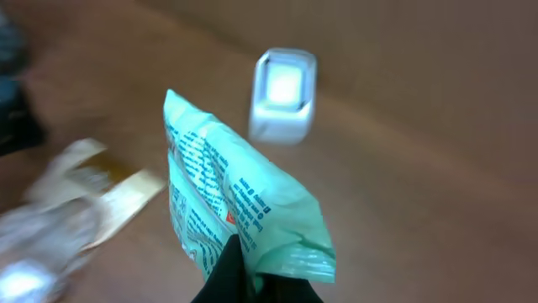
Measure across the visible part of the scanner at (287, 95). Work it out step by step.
Actual size ~ 10.0 cm
Edge pixels: (252, 93), (315, 98)
Size in the image = sqrt((315 - 252)**2 + (98 - 93)**2) = 63 px
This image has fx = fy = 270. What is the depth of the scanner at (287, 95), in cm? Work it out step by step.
Depth = focal length * actual size / size in the image = 270 * 10.0 / 63 = 42.9 cm
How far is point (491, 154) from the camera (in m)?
0.447
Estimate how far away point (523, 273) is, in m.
0.413
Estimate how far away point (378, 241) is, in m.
0.409
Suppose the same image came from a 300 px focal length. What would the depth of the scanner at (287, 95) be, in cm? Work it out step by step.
Depth = focal length * actual size / size in the image = 300 * 10.0 / 63 = 47.6 cm
